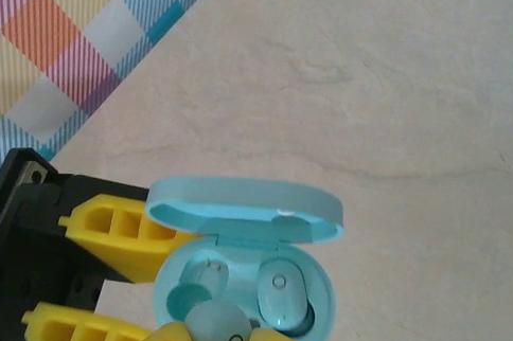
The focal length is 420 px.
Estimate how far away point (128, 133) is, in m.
0.614
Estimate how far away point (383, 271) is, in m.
0.399
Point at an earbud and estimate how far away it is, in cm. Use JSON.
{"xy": [285, 308], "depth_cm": 12.8}
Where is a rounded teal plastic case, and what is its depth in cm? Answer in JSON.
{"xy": [197, 276], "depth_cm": 14.1}
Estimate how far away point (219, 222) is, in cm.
14.4
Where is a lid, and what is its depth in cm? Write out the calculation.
Position in the image: (233, 208)
Edge pixels: (147, 200), (341, 217)
Size in the image = sqrt((341 - 147)**2 + (217 - 200)**2) = 195 px
Actual size ~ 5.4 cm
Distance = focal length * actual size / size in the image = 420 * 5.4 / 195 = 11.6 cm
